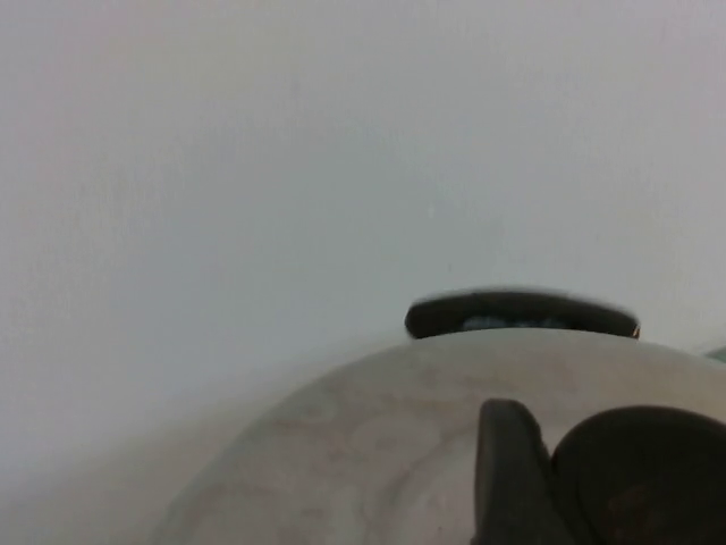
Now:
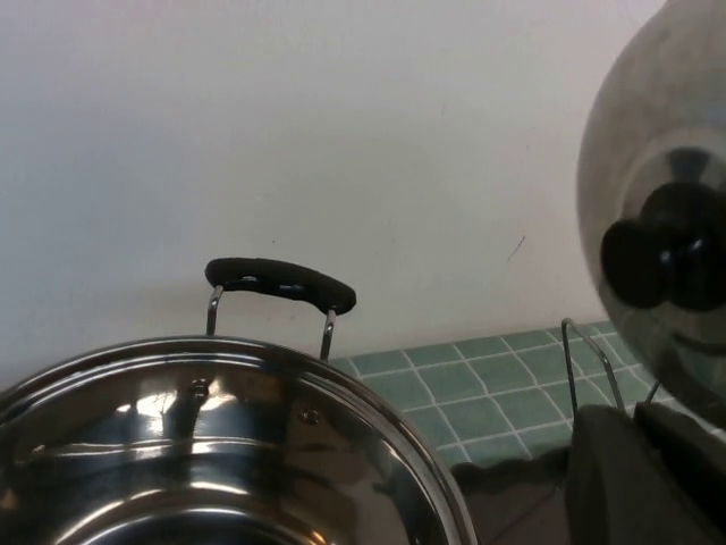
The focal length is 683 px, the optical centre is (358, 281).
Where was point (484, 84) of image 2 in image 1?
out of view
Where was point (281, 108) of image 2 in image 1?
[457, 68]
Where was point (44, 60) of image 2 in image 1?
[160, 49]
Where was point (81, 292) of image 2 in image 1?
[233, 353]
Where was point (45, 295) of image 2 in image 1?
[192, 365]
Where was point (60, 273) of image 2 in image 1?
[207, 333]
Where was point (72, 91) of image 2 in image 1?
[198, 87]
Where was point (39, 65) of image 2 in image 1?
[153, 57]
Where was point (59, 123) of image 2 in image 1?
[187, 134]
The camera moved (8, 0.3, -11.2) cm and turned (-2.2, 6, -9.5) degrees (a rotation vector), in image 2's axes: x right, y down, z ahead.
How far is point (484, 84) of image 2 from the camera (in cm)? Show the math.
In image 1: out of view, so can't triangulate
Estimated depth ≈ 50.2 cm
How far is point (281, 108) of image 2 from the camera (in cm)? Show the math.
In image 1: (457, 68)
Lens distortion: small
Corrected for the turn = (457, 68) rotated by (2.2, -6, 9.5) degrees = (422, 55)
Parallax in x = 422 - 281 = 141 px
Pixels from centre = 422 - 358 = 64 px
Depth = (focal length * move right - pixels from centre * move ahead) / parallax = (683 * 8 - 64 * (-11.2)) / 141 = (5464 - (-716.8)) / 141 = 6180.8 / 141 = 43.8 cm
